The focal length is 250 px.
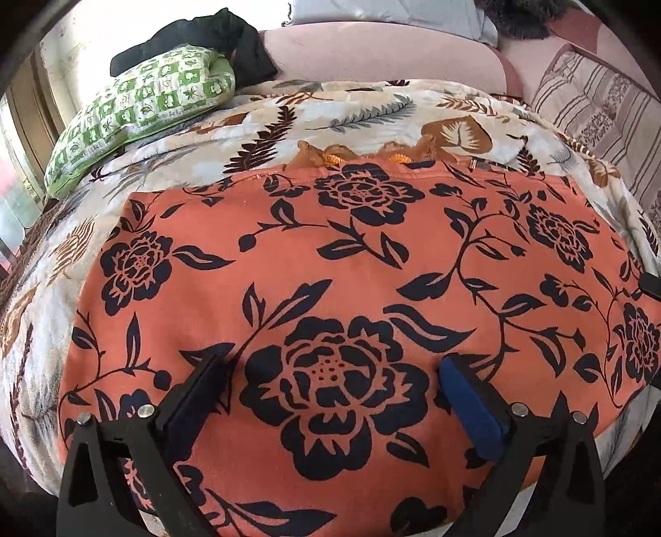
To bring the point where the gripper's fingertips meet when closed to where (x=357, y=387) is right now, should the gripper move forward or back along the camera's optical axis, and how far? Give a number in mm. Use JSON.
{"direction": "back", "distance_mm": 39}

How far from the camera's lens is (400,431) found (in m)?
0.08

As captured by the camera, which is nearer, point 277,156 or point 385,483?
point 385,483

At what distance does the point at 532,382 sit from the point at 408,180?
162 mm

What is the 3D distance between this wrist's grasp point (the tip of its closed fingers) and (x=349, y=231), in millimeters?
66

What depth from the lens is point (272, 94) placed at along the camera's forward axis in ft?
1.39

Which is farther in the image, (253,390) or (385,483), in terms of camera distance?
(253,390)

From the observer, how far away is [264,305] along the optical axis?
11.7cm

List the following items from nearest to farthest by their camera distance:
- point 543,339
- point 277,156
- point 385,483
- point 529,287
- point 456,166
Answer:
point 385,483 → point 543,339 → point 529,287 → point 456,166 → point 277,156

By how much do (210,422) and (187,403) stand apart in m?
0.02

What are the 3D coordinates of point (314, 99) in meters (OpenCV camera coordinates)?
(-0.029, -0.349, 0.388)

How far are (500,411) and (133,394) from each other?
164mm

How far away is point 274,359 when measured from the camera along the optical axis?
101 millimetres

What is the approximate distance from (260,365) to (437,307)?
0.08m

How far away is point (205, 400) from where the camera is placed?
3.25 inches

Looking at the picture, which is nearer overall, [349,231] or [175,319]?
[175,319]

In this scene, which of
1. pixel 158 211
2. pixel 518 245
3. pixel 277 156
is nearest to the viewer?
pixel 518 245

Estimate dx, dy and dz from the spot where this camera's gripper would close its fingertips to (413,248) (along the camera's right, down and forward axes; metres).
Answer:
(0.046, -0.054, 0.001)

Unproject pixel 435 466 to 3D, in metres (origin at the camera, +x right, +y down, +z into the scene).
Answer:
(0.040, 0.068, 0.070)

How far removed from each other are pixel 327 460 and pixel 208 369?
2.27 inches

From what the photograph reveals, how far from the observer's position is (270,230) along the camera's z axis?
0.14 metres

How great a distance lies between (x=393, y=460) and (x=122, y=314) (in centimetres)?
16.8

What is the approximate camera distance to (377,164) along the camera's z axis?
19.1 centimetres

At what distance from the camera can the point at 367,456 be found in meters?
0.08

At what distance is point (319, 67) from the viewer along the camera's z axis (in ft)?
1.35

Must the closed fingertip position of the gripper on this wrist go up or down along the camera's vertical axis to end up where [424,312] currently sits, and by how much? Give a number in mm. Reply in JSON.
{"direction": "up", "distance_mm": 22}

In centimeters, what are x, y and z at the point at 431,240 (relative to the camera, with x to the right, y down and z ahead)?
(5.9, -2.5, 13.6)
